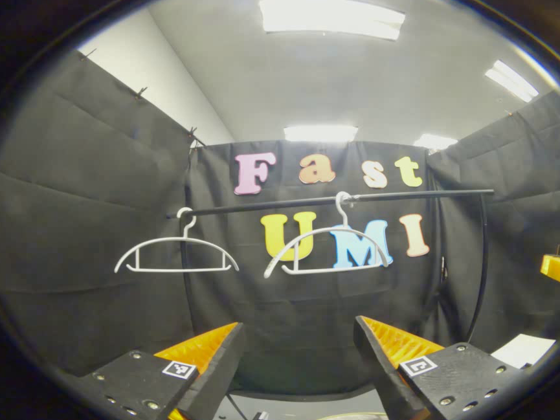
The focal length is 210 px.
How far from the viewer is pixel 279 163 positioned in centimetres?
141.6

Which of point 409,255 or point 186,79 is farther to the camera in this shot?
point 186,79

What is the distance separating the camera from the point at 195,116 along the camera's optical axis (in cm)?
199.0

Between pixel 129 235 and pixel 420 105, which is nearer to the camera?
pixel 129 235

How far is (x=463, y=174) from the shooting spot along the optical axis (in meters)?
1.039

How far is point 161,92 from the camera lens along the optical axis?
53.53 inches

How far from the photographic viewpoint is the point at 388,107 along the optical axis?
2230mm

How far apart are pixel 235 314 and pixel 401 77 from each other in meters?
3.022

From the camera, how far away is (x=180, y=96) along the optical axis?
1.689 metres

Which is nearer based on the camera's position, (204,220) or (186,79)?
(204,220)

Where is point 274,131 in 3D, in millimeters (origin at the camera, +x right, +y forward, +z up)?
(-117, 3263, 1512)

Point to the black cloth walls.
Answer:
(89, 197)

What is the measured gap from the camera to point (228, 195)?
1.365 meters

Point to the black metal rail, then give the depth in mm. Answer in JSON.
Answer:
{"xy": [296, 204], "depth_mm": 518}

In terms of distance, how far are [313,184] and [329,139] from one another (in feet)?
1.550

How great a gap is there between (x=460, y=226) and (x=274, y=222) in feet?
3.903

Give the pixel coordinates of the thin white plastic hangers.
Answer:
(176, 255)

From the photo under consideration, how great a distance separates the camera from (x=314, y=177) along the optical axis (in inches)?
53.26

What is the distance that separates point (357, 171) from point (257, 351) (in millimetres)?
1474

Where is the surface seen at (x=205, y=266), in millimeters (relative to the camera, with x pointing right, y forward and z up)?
(-459, 1160, -382)
